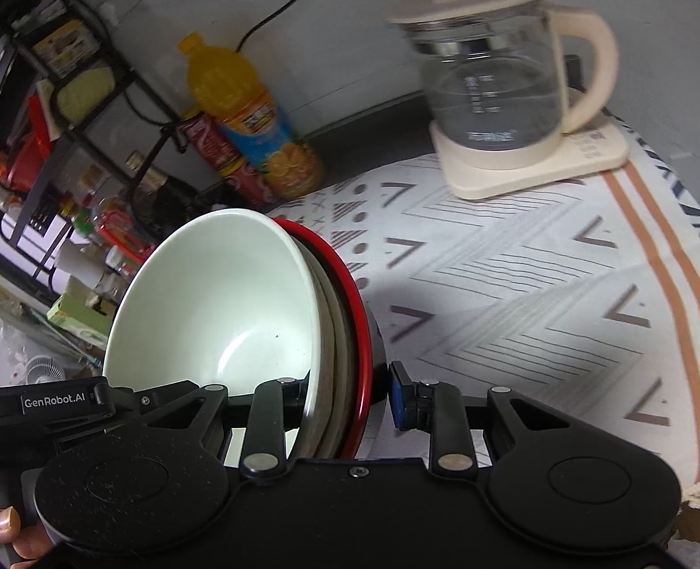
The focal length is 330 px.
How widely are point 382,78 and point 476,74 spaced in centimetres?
21.5

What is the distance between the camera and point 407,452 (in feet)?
0.76

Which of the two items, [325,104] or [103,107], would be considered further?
[325,104]

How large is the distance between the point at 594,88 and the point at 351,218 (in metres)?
0.31

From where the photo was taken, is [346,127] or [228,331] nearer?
[228,331]

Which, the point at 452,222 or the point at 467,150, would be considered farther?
the point at 452,222

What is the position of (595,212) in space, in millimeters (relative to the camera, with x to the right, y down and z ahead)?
(230, -68, 244)

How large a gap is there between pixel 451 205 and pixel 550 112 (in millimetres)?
143

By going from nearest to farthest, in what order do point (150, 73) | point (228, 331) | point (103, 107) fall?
point (228, 331)
point (103, 107)
point (150, 73)

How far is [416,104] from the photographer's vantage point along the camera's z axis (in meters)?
0.40

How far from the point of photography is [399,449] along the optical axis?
0.770 feet

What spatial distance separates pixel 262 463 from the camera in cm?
5.6

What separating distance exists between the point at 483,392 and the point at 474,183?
0.643 ft

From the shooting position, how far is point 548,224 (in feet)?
0.86

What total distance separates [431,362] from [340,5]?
1.337 ft

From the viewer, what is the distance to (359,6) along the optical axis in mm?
294

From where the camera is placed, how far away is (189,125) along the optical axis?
367mm

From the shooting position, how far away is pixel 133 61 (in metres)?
0.31

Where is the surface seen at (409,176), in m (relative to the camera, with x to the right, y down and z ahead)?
(0.069, -0.126, 0.370)

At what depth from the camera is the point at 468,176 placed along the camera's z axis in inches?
12.09

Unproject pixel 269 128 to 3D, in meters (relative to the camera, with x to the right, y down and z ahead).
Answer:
(-0.098, -0.189, 0.362)

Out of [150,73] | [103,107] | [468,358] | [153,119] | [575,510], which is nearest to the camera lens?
[575,510]

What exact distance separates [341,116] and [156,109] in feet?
0.92
